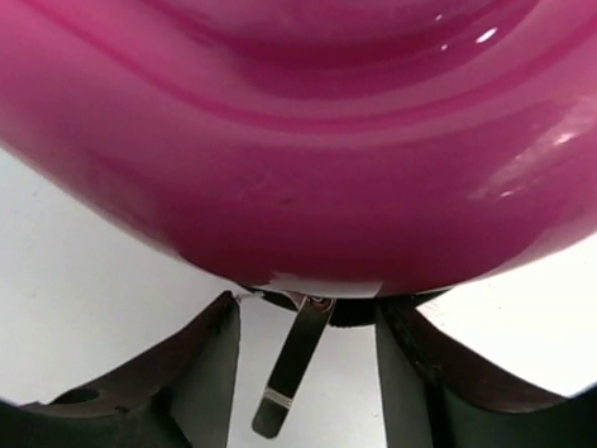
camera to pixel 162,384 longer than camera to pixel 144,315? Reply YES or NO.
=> NO
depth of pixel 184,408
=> about 3.4 inches
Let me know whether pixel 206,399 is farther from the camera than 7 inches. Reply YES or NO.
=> NO
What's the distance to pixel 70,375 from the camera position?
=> about 11.3 inches
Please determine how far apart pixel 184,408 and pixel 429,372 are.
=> about 1.7 inches
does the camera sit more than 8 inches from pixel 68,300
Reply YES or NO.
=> YES
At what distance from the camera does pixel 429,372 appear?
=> about 3.4 inches
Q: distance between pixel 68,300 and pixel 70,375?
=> about 1.7 inches
